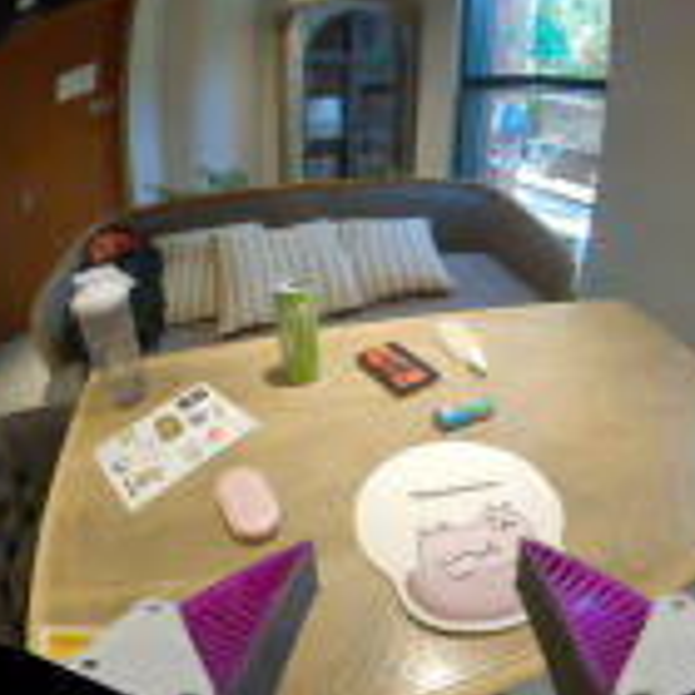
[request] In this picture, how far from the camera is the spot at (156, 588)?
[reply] 36.1cm
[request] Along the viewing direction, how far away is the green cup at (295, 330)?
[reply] 60.7cm
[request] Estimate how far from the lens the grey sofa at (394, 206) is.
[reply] 168.3cm
